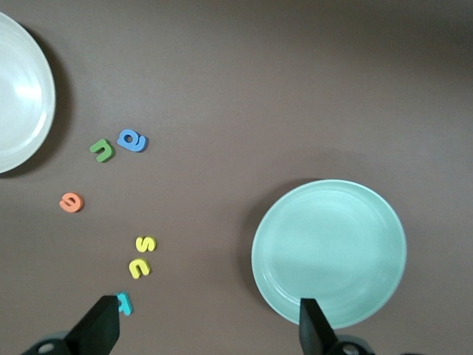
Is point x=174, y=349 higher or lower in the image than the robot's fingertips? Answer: lower
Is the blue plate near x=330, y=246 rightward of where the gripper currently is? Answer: yep
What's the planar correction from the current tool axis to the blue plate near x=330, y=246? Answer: right 14.4 centimetres, down 4.1 centimetres
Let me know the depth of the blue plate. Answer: 41.1 centimetres
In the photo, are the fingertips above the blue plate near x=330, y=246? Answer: nope
